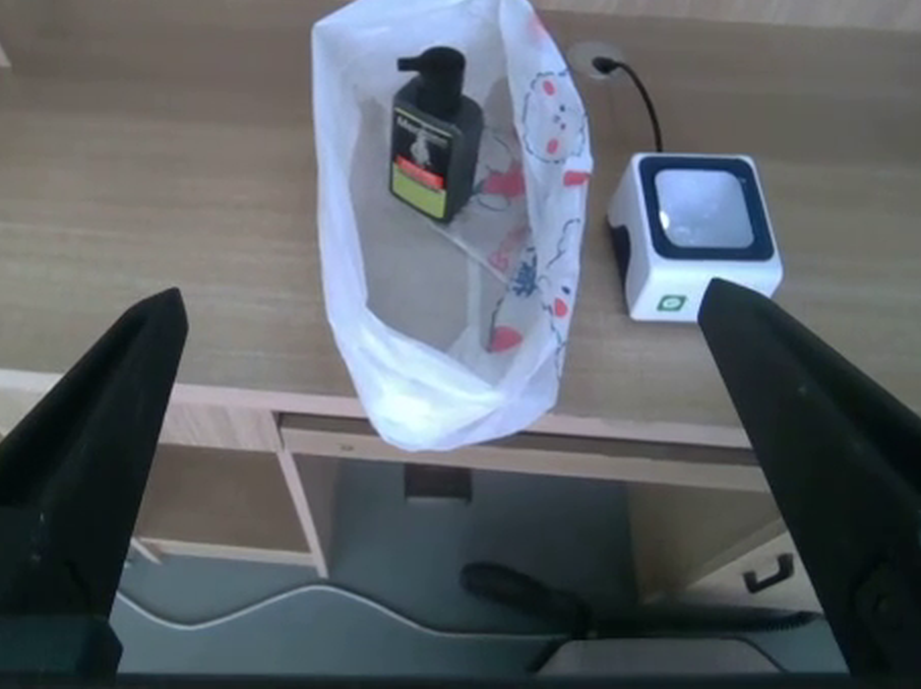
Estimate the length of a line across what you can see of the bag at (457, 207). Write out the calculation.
Real size: about 17.1 cm
Edges: (317, 213), (585, 202)
Size in pixels = sqrt((585 - 317)^2 + (213 - 202)^2) = 268 px
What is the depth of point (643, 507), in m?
1.002
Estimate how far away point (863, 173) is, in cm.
56.0
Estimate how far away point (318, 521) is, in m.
0.831
